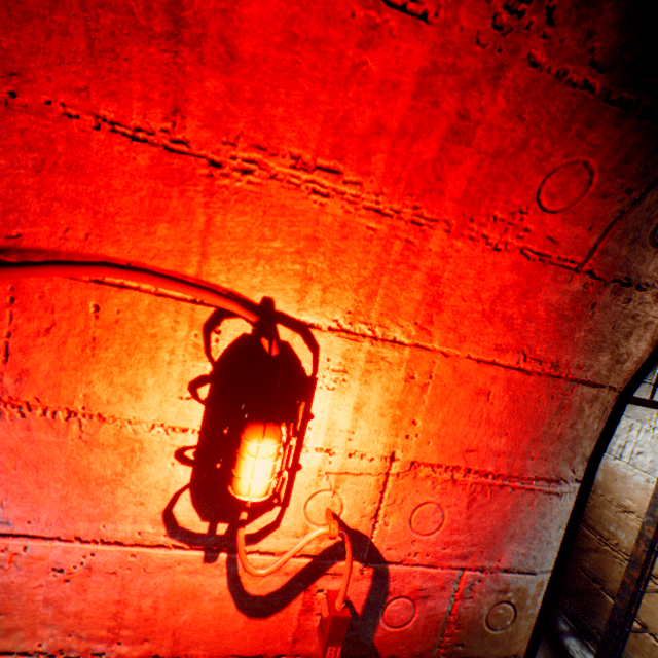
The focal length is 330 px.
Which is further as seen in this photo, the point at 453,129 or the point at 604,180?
the point at 604,180

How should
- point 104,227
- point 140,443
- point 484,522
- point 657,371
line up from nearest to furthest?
point 104,227 → point 140,443 → point 484,522 → point 657,371

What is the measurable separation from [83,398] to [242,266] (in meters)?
0.50

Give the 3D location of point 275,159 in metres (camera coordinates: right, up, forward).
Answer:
(-0.11, 0.36, 0.69)

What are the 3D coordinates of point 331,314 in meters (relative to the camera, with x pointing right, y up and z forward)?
(0.01, 0.04, 0.84)

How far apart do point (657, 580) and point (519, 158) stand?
3191mm

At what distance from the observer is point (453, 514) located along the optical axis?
3.35 ft

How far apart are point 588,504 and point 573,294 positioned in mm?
2894

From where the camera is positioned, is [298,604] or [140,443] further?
[298,604]

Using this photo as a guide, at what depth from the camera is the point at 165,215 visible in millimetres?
724

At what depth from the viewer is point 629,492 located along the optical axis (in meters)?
2.52

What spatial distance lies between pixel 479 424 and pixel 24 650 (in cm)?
137

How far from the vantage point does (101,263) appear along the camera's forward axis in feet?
2.39

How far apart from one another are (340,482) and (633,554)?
2544mm

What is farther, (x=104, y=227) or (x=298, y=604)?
(x=298, y=604)

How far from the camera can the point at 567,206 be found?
0.78 metres

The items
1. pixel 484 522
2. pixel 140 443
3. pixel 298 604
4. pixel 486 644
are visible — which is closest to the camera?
pixel 140 443

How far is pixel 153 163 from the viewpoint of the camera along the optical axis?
679mm

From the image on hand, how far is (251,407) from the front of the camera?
2.53 ft

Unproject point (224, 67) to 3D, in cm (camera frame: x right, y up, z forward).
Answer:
(-19, 48, 60)

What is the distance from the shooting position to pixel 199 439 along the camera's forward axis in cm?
86

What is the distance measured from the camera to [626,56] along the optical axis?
22.7 inches

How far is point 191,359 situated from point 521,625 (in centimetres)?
142
